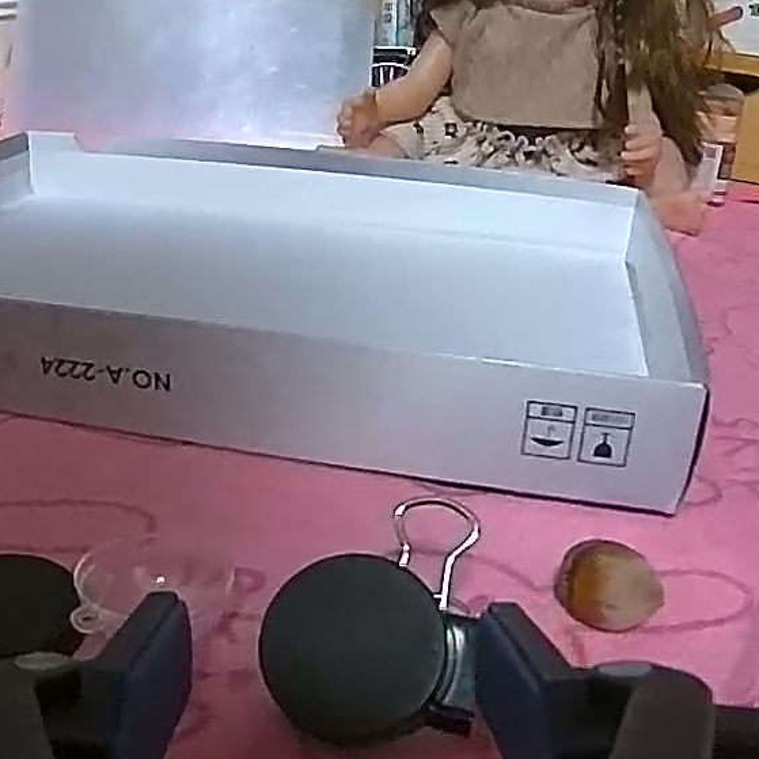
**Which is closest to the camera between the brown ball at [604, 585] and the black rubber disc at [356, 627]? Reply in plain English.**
the black rubber disc

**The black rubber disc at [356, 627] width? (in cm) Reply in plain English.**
Roughly 3.2 cm.

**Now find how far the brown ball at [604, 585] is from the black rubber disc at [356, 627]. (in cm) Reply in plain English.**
I'd say 6.0 cm.

